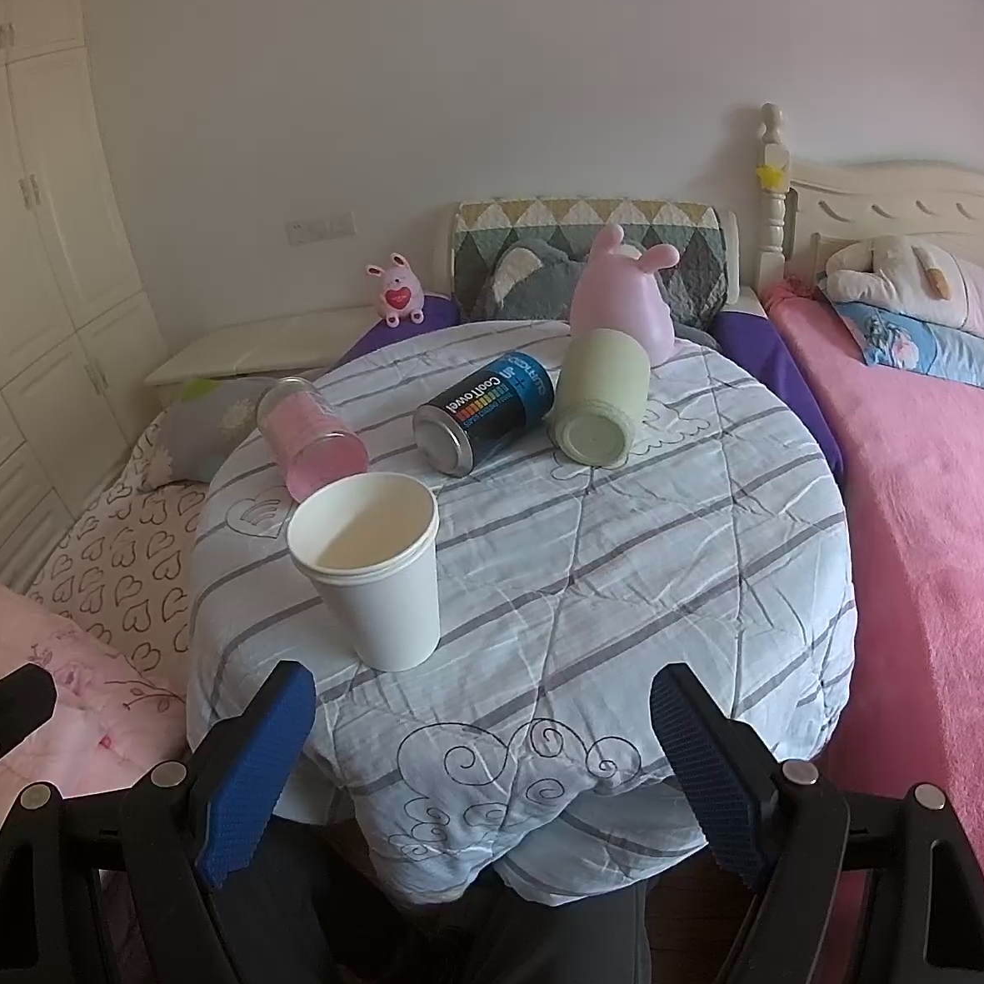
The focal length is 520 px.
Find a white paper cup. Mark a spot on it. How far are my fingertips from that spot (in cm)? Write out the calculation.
Where the fingertips would meet: pixel (485, 679), depth ≈ 12.9 cm
White paper cup: pixel (362, 538), depth ≈ 23.8 cm
Forward = object depth - fingertip depth = 23.8 - 12.9 = 10.9 cm
Right of the fingertips ≈ -5.7 cm
Down from the fingertips ≈ -3.6 cm
Distance = √(forward² + right² + down²) = √(10.9² + (-5.7)² + (-3.6)²) = 12.8 cm
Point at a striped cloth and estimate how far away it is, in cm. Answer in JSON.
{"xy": [515, 752], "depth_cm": 24.0}
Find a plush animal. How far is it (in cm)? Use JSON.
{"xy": [399, 297], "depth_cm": 102.1}
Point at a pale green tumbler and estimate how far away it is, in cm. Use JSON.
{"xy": [607, 372], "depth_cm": 36.6}
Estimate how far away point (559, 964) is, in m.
0.28
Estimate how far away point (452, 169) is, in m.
1.12
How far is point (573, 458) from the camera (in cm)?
38.8
